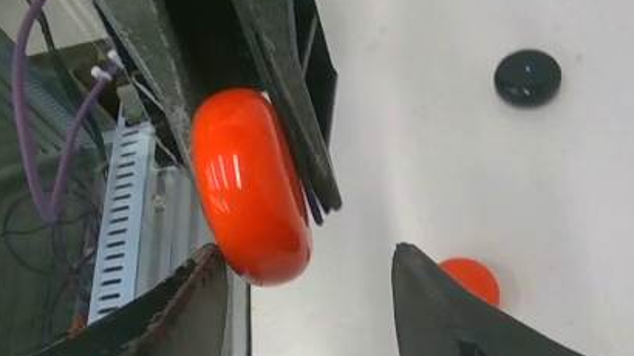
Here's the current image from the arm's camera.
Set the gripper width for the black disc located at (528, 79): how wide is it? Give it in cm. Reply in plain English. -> Just about 4.8 cm.
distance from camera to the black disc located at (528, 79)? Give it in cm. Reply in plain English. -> It's roughly 45.1 cm from the lens.
